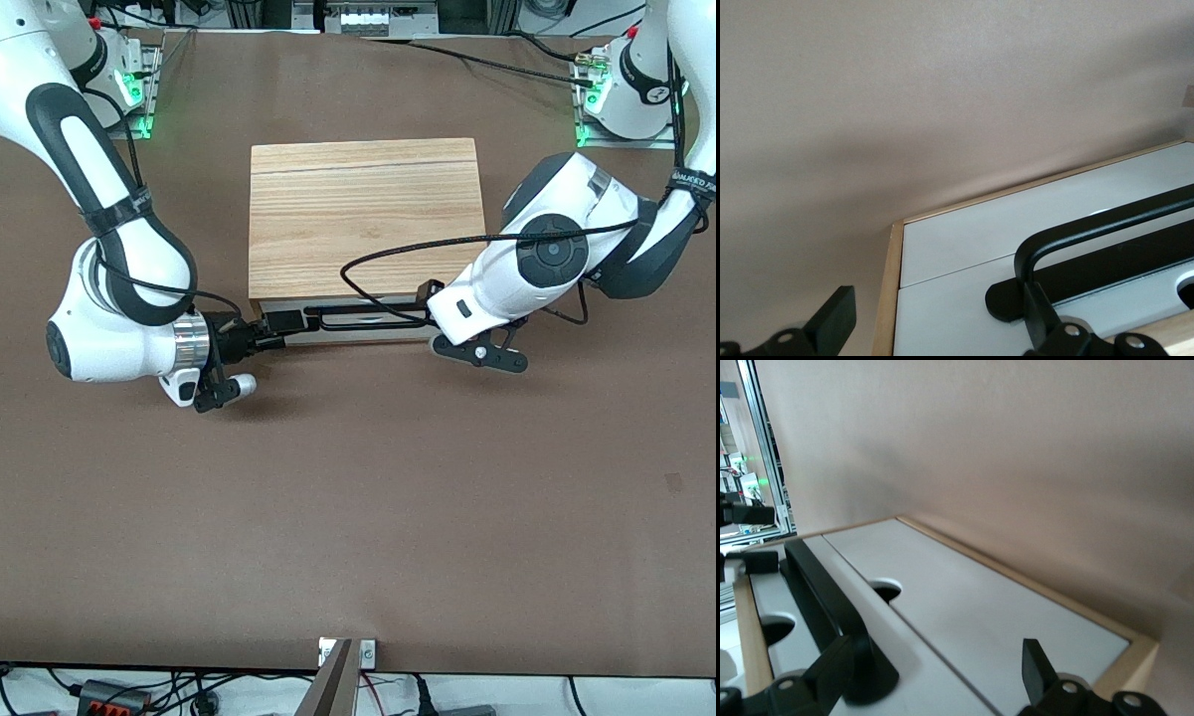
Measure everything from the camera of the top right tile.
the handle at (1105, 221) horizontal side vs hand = right
